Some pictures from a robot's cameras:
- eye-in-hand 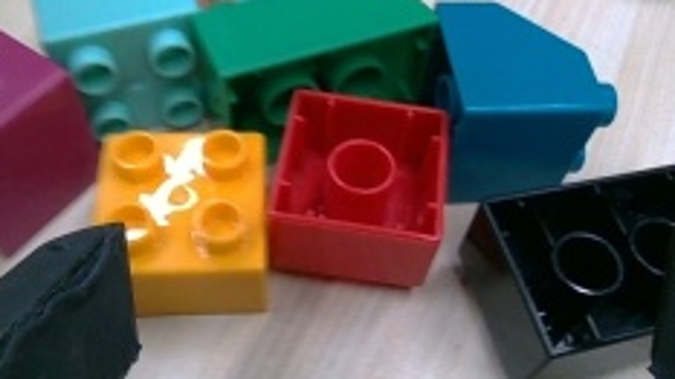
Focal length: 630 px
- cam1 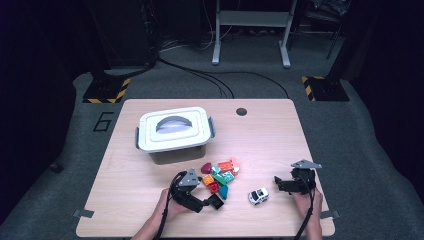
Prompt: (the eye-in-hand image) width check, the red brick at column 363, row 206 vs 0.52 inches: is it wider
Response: yes

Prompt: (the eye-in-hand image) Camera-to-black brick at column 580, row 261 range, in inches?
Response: about 4.8 inches

